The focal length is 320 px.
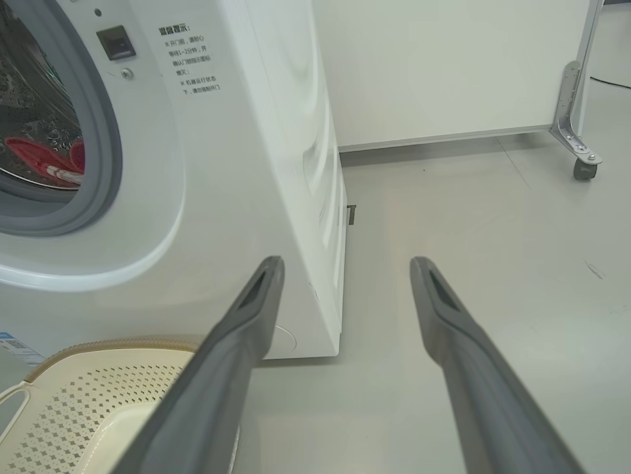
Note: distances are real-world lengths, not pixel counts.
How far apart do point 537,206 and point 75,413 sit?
0.869 metres

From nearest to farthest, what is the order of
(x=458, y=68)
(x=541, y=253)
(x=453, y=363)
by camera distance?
(x=453, y=363) < (x=541, y=253) < (x=458, y=68)

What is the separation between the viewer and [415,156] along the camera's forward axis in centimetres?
89.2

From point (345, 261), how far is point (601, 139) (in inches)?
30.19

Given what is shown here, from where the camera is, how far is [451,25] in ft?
2.079

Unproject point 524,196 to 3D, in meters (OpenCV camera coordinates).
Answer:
(0.457, -0.089, 0.684)

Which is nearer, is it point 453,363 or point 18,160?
point 453,363

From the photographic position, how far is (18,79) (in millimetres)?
526

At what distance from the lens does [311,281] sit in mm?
351

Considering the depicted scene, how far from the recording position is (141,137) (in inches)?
10.59

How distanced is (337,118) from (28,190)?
61.6cm

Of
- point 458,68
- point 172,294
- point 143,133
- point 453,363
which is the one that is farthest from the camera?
point 458,68

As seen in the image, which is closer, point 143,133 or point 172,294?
point 143,133

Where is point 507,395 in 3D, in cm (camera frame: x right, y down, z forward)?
(3.7, 3.0, 6.0)

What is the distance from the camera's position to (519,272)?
541 mm

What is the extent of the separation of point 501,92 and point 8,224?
0.899 metres

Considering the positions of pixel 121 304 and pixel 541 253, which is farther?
pixel 541 253

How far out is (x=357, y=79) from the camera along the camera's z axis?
73.4 cm

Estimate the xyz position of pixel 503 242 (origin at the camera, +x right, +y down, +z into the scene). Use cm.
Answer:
(35.6, 1.0, 60.0)

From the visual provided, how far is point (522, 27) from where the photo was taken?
61.8 centimetres

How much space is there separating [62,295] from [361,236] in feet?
1.629

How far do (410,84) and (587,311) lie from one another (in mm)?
568

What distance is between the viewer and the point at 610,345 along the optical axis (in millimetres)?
419
